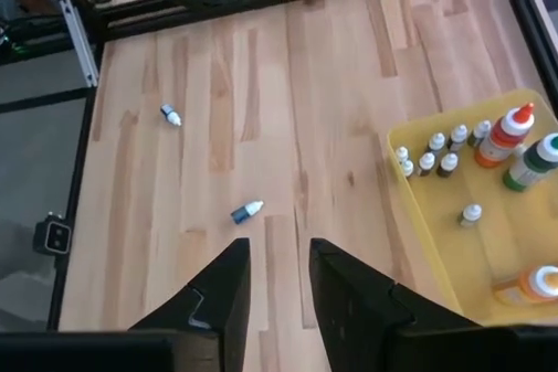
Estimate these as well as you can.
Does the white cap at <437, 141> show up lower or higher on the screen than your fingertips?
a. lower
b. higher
b
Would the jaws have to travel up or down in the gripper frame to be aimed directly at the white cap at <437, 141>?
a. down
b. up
a
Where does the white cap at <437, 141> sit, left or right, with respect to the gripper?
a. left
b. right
b
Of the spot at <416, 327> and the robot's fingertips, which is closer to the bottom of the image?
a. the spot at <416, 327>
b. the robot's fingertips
a
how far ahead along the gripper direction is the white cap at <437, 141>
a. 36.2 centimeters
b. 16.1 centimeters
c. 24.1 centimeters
a
